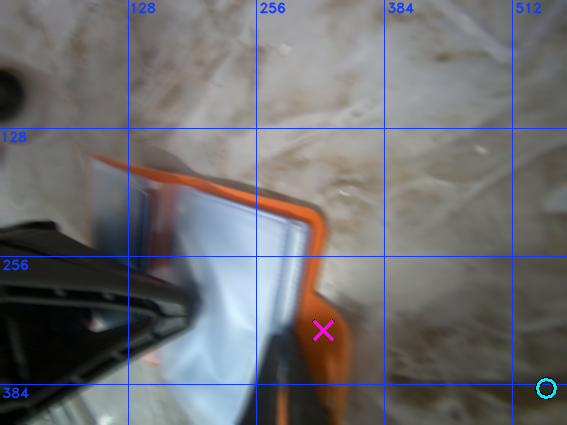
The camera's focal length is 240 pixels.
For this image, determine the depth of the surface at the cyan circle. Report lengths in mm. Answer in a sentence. It's about 63 millimetres away.
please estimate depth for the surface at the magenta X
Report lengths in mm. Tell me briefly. Roughly 90 millimetres.
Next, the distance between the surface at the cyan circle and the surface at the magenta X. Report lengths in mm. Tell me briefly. About 61 millimetres apart.
